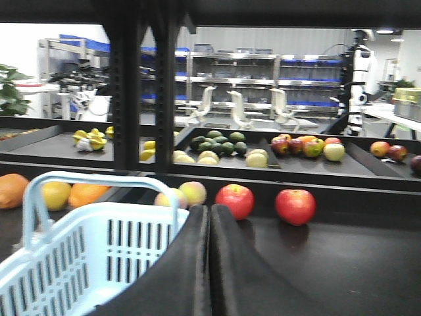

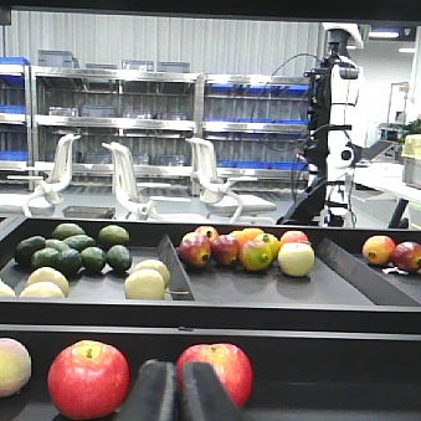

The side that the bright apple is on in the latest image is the left.
